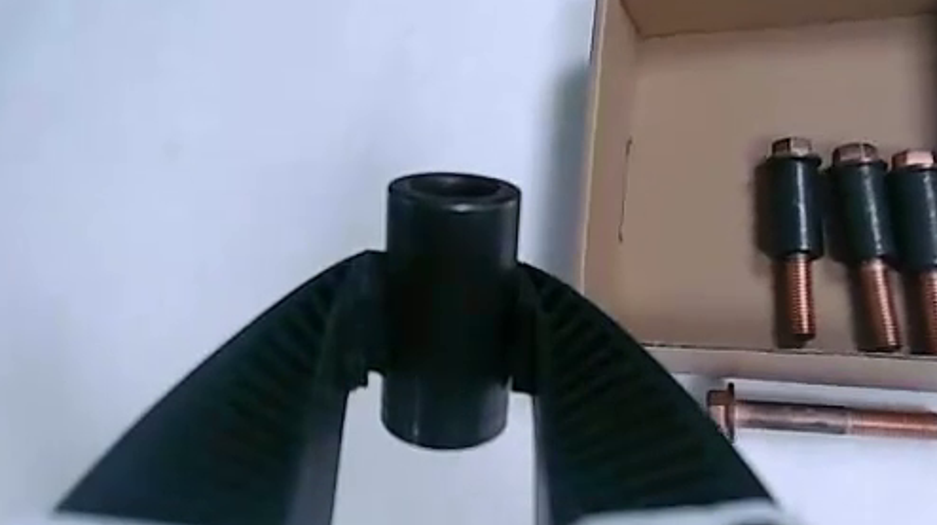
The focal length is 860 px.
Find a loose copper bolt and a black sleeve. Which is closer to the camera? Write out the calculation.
Loose copper bolt: pixel (827, 421), depth ≈ 28.8 cm
Black sleeve: pixel (448, 336), depth ≈ 12.9 cm
Compare the depths: 12.9 < 28.8
Answer: black sleeve
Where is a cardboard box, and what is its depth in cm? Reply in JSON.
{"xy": [691, 184], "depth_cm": 34.1}
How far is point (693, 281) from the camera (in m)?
0.329
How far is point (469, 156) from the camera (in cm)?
39.2
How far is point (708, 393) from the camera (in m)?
0.310
